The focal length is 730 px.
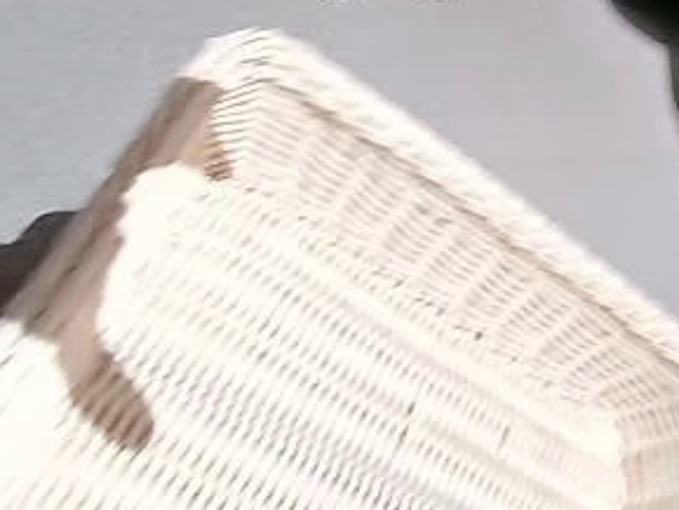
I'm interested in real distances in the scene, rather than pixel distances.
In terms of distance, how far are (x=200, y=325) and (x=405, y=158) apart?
0.118m

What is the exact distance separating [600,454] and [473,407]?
0.093 meters

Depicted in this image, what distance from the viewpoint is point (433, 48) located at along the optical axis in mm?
487

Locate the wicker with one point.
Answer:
(358, 398)

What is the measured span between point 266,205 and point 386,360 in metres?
0.097

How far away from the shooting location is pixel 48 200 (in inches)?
14.07

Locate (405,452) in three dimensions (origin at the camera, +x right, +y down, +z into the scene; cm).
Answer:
(3.2, 9.3, 36.2)

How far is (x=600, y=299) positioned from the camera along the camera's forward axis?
37.5 cm

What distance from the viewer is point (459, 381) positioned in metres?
0.392

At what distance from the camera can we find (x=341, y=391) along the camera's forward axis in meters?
0.352

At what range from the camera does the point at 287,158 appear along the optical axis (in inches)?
13.51

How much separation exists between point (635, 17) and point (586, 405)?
0.393m

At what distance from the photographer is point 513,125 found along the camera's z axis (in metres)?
0.504

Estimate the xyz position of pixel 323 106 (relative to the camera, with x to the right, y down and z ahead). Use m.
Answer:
(-0.007, -0.066, 0.320)

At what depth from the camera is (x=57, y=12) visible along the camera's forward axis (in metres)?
0.380
